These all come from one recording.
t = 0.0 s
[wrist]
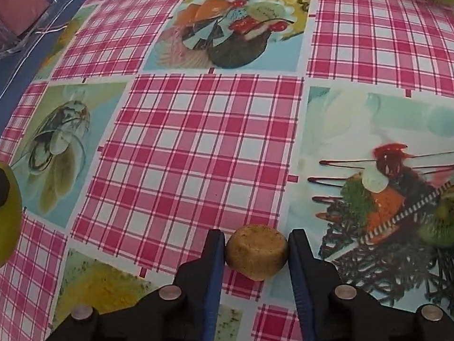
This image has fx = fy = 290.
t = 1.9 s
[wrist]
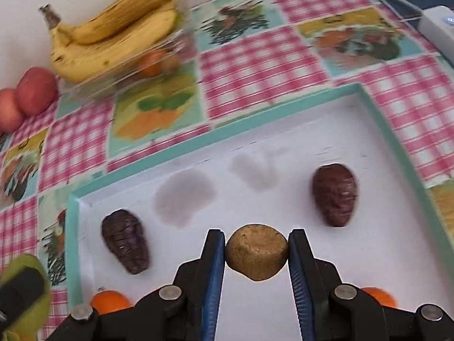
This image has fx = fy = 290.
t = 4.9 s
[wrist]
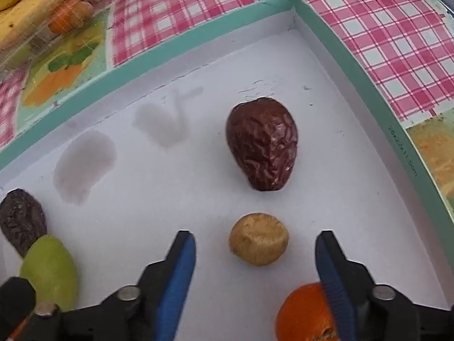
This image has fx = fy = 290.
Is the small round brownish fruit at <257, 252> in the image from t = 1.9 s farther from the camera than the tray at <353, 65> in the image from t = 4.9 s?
no
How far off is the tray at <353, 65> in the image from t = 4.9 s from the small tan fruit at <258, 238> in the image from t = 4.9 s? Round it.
10cm
